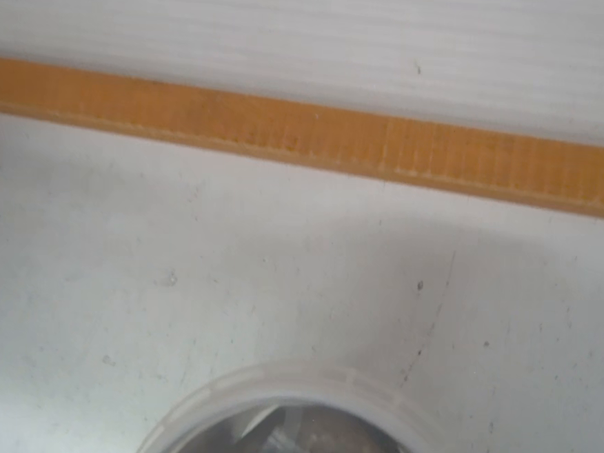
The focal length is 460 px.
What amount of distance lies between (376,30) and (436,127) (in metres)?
0.05

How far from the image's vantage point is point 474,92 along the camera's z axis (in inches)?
7.22

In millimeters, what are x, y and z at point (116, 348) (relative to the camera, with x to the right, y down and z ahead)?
(-71, 44, 170)

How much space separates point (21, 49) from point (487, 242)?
0.689ft

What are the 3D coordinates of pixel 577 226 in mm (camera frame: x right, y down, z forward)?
(96, 0, 173)

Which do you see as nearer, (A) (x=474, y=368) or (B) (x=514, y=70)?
(A) (x=474, y=368)

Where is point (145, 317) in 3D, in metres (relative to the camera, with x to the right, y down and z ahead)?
(-0.060, 0.033, 0.172)

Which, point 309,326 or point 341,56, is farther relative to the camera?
point 341,56

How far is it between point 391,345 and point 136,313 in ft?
0.31

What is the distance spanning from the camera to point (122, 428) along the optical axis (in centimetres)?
16.2

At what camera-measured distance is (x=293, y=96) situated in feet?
0.61

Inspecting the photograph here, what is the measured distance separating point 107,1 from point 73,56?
0.03 metres

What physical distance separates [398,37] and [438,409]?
132mm

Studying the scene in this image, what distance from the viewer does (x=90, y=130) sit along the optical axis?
19.2 cm

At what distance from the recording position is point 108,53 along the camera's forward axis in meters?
0.20

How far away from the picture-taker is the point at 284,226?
0.18 meters

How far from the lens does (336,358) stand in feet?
0.54

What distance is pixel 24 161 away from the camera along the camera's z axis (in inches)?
7.54

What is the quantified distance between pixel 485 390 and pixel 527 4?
0.450 ft

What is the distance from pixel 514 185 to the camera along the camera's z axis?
16.0 cm
